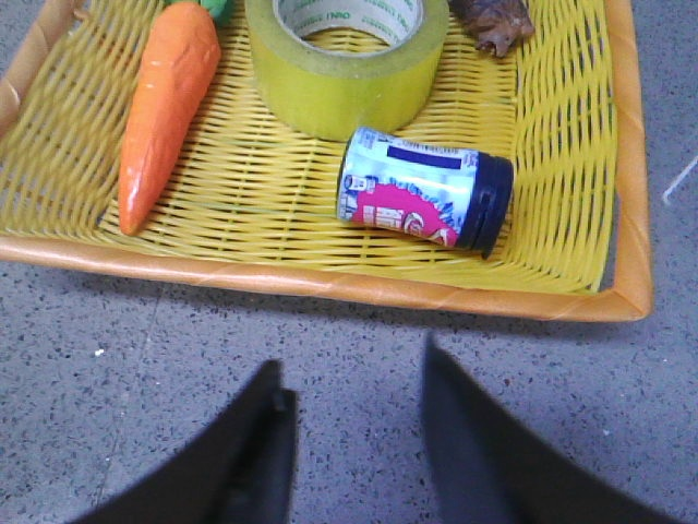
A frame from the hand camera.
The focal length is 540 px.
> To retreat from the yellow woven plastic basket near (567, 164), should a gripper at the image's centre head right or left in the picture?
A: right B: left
B
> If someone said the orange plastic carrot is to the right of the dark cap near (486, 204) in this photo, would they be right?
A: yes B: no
B
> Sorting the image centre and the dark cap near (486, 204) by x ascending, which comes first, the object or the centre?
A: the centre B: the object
A
